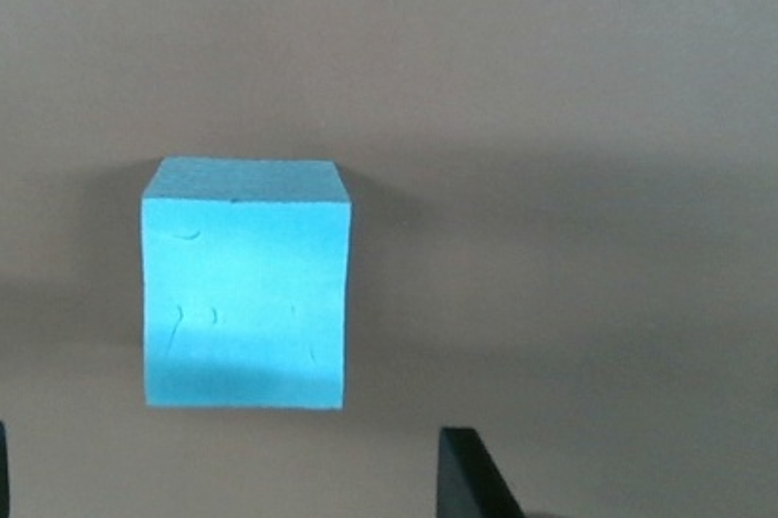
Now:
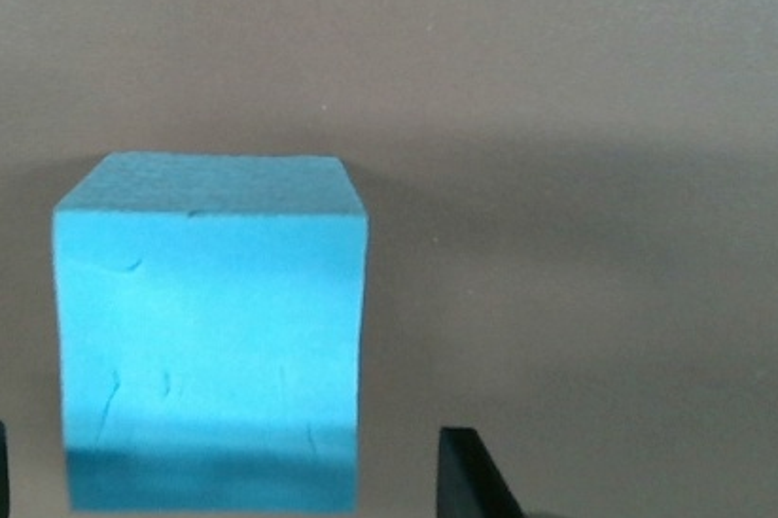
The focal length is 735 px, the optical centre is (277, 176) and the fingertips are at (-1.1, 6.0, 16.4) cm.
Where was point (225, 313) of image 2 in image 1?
[255, 269]
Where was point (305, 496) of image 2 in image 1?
[307, 393]
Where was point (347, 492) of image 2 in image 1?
[336, 391]
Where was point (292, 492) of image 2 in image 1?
[298, 390]
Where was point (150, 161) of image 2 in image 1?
[196, 164]
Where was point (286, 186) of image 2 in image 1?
[295, 182]
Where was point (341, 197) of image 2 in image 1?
[334, 190]
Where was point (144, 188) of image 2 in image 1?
[197, 183]
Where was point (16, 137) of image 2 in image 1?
[96, 145]
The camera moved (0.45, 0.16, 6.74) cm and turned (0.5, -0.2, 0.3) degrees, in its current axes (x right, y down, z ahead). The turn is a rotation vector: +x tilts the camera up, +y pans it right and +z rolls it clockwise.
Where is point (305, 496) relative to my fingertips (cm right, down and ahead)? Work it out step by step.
Match in image 1: (307, 393)
Lens distortion: small
Corrected for the turn = (307, 393) rotated by (-0.5, 0.2, -0.3) degrees = (311, 400)
Shift in y = 400 - 496 = -96 px
Pixels from centre = 400 - 176 = 224 px
Depth = (focal length * move down - pixels from centre * move ahead) / shift = (735 * 0.16 - 224 * 6.74) / (-96) = (117.6 - 1509.76) / (-96) = -1392.16 / (-96) = 14.5 cm
Right of the camera = (x - centre x) * depth / focal length = (305 - 277) * 14.5 / 735 = 0.6 cm
Down from the camera = (y - centre y) * depth / focal length = (496 - 176) * 14.5 / 735 = 6.3 cm
From the fingertips = (right, down, depth) - fingertips = (0.6, 6.3, 14.5) - (-1.1, 6.0, 16.4) = (1.7, 0.3, -1.9) cm
Between the fingers? yes
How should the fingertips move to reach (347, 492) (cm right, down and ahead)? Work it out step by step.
Match in image 1: (336, 391)
Lens distortion: small
Corrected for the turn = (336, 391) rotated by (-0.5, 0.2, -0.3) degrees = (340, 398)
Shift in y = 398 - 492 = -94 px
Pixels from centre = 398 - 176 = 222 px
Depth = (focal length * move down - pixels from centre * move ahead) / shift = (735 * 0.16 - 222 * 6.74) / (-94) = (117.6 - 1496.28) / (-94) = -1378.68 / (-94) = 14.7 cm
Right of the camera = (x - centre x) * depth / focal length = (347 - 277) * 14.7 / 735 = 1.4 cm
Down from the camera = (y - centre y) * depth / focal length = (492 - 176) * 14.7 / 735 = 6.3 cm
From the fingertips = (right, down, depth) - fingertips = (1.4, 6.3, 14.7) - (-1.1, 6.0, 16.4) = (2.5, 0.3, -1.7) cm
Between the fingers? maybe
